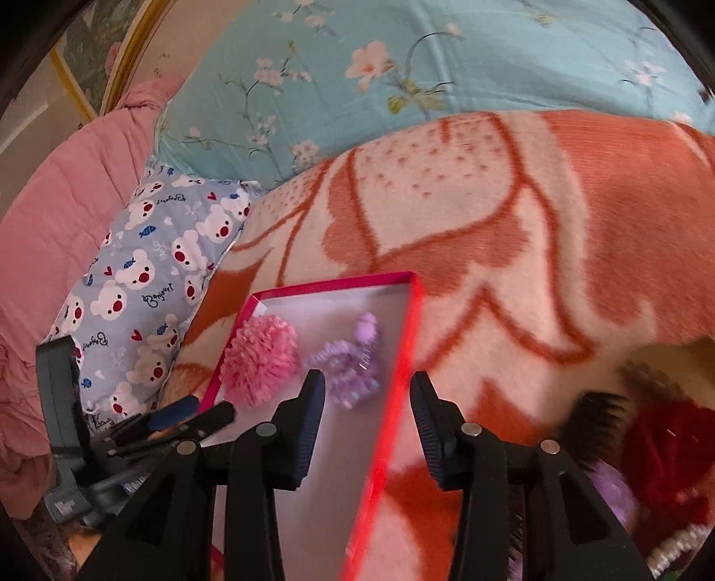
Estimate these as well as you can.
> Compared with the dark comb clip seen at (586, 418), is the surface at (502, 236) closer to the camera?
No
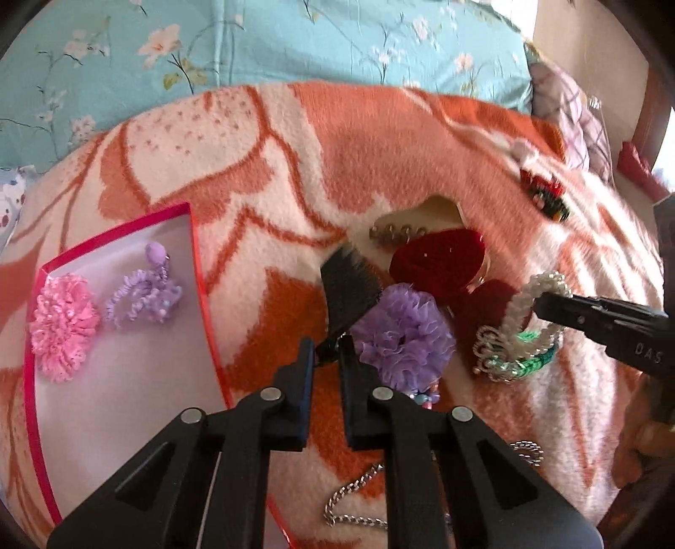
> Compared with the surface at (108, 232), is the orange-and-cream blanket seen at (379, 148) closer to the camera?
No
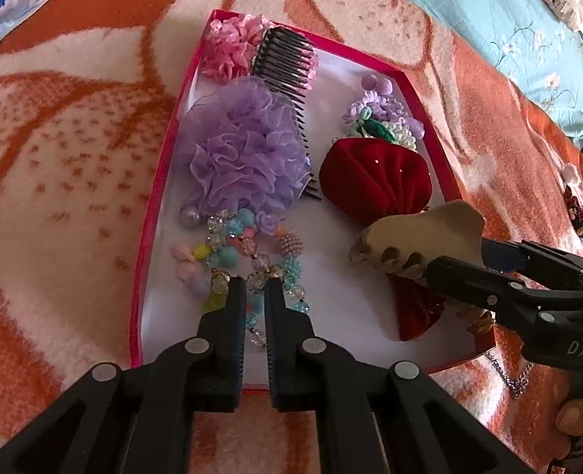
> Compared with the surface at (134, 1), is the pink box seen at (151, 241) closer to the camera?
Yes
